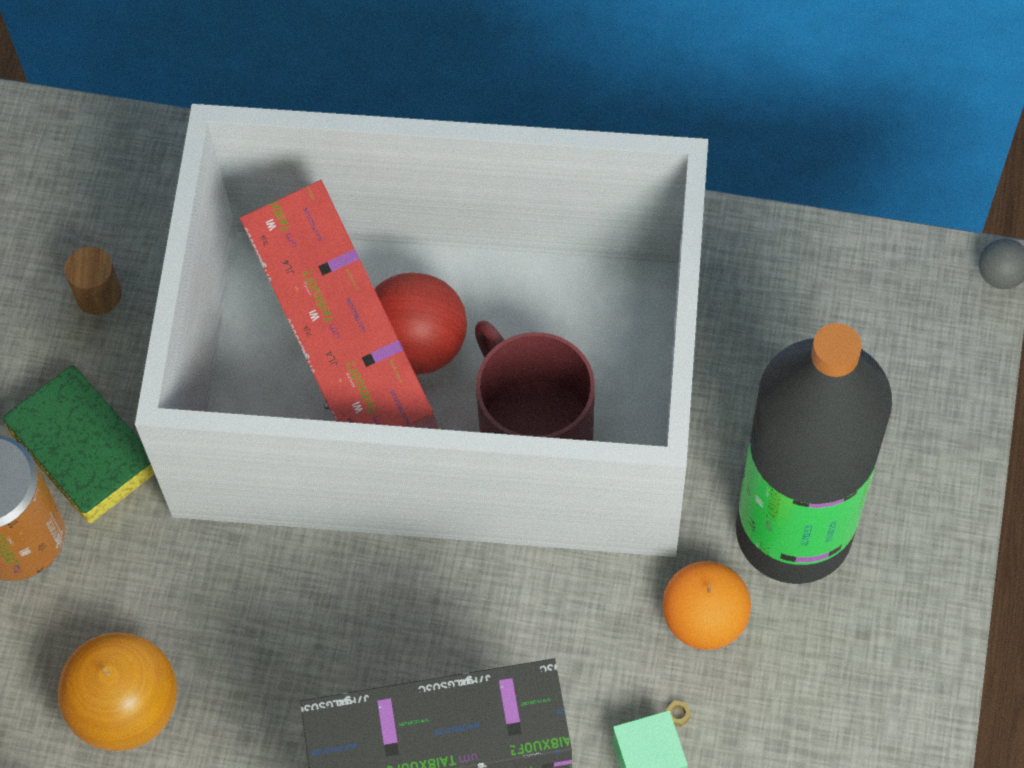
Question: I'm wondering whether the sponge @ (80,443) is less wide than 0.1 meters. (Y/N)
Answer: Y

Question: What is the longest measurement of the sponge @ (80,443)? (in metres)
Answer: The real-world length of the sponge @ (80,443) comes to approximately 0.1 meters.

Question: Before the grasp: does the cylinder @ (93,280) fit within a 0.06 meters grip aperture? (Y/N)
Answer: Y

